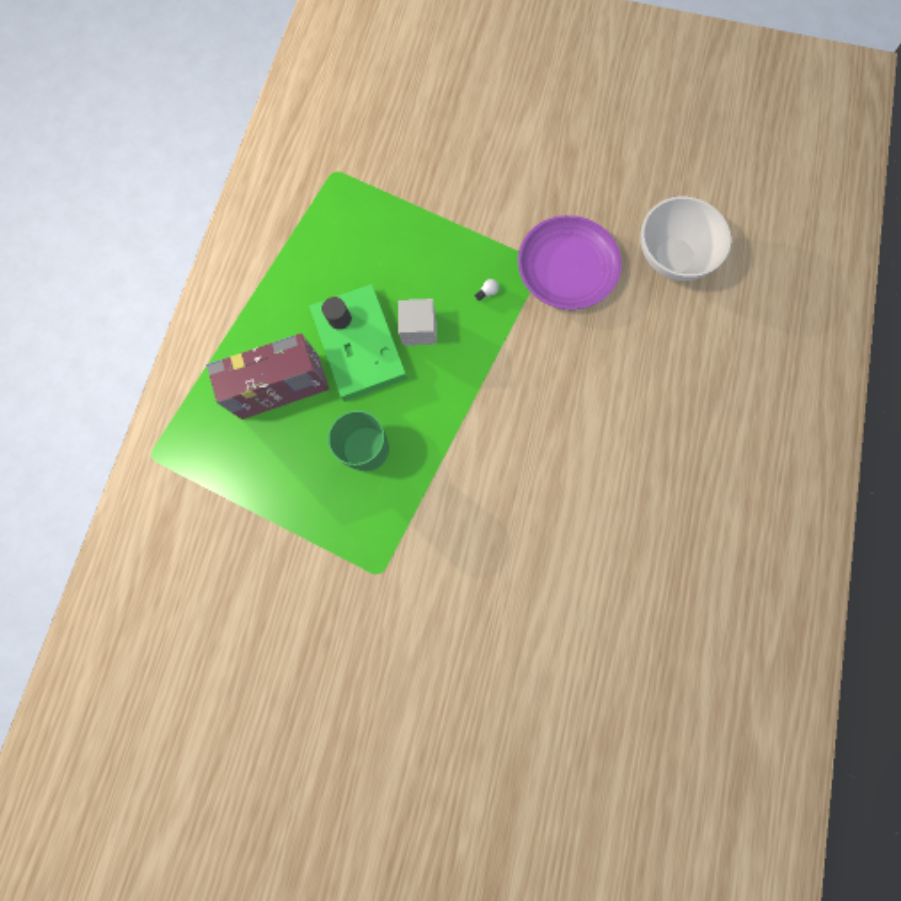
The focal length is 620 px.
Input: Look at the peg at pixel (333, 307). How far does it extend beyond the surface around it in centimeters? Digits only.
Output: 3.6
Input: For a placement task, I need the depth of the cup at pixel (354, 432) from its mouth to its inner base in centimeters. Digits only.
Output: 6.5
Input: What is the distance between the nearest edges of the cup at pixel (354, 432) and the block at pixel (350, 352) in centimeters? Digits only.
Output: 4.2
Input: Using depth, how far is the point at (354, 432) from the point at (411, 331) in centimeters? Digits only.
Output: 15.7
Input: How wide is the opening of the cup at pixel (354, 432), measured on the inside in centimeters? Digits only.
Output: 6.6
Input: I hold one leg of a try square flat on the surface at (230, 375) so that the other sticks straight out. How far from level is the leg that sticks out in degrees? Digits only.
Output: 90
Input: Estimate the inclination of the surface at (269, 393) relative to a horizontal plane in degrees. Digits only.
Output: 88
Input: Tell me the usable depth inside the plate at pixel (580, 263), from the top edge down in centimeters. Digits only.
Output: 1.6
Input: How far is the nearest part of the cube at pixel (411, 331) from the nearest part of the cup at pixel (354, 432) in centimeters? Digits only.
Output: 12.2
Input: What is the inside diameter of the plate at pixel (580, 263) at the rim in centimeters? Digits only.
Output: 14.1
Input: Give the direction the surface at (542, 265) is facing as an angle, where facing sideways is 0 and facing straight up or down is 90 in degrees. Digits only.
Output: 88
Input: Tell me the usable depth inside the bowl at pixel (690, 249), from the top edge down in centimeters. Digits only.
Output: 5.3
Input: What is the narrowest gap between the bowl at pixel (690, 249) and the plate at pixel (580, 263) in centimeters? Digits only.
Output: 3.1
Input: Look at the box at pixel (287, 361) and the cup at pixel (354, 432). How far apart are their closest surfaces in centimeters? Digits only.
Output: 6.6
